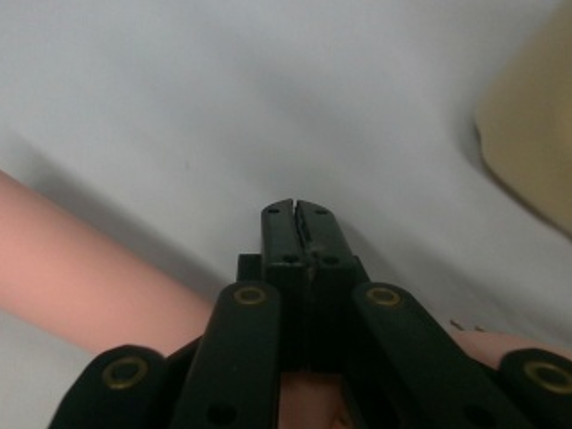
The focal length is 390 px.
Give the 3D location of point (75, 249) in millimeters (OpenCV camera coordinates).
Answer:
(-45, 7, 79)

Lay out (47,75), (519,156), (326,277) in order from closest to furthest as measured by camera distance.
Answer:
1. (326,277)
2. (519,156)
3. (47,75)

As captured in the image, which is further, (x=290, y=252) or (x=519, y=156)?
(x=519, y=156)

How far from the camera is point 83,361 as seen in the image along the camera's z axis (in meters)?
0.100

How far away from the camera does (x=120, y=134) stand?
0.119m

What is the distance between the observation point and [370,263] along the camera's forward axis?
0.112m

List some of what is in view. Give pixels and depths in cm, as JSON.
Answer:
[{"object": "stick", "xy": [11, 249], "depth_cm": 8.8}]

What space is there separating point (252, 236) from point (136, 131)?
0.165ft

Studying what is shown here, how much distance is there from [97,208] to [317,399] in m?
0.081

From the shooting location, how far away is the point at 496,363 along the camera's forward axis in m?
0.064

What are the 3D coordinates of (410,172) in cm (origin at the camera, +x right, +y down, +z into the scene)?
(3.7, -1.3, 12.1)

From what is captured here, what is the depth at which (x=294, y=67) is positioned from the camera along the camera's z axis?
12.9cm

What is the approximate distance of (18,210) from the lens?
0.078 meters

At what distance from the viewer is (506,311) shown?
111 mm

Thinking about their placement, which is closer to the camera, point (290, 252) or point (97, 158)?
point (290, 252)

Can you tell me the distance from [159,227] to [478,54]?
118mm

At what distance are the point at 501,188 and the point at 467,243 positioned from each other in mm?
21

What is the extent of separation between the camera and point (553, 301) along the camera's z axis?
112mm
